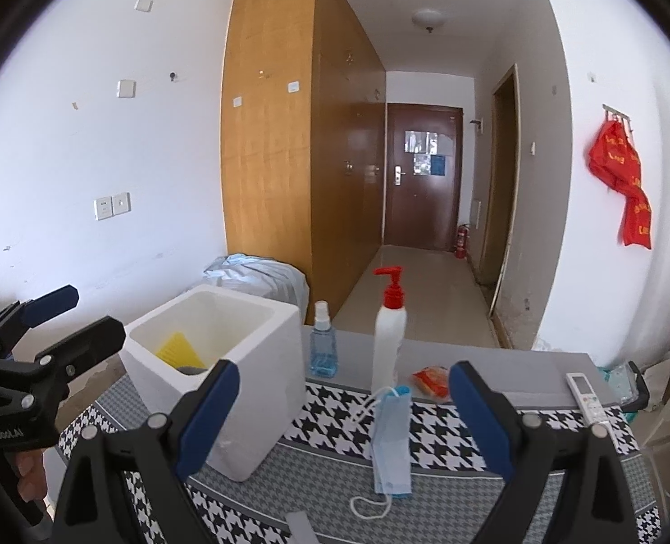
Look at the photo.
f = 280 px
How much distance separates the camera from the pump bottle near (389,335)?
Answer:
approx. 34.0 cm
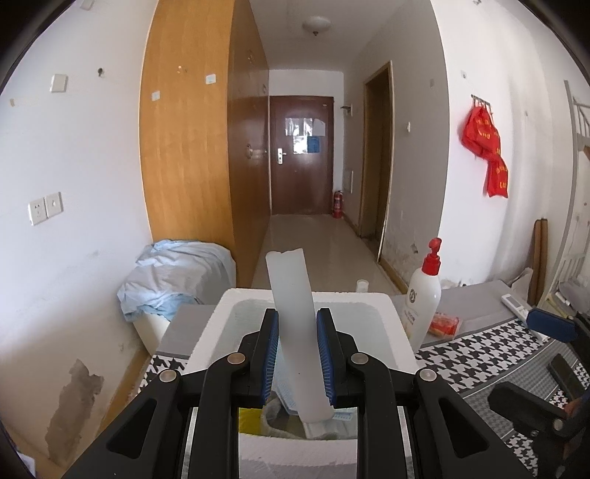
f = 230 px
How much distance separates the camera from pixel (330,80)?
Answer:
approx. 282.4 cm
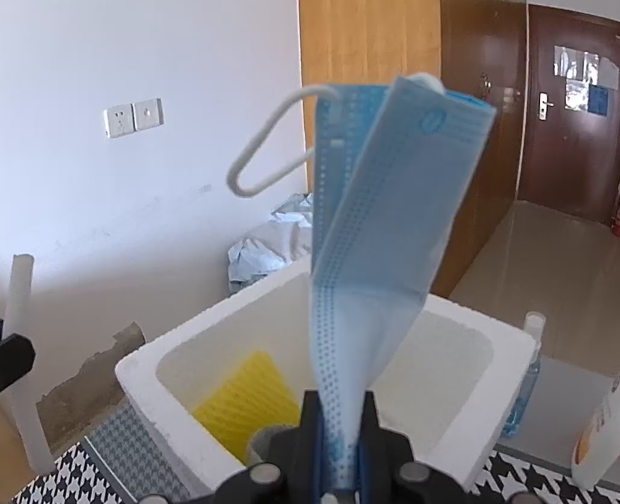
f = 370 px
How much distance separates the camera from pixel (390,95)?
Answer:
approx. 7.8 cm
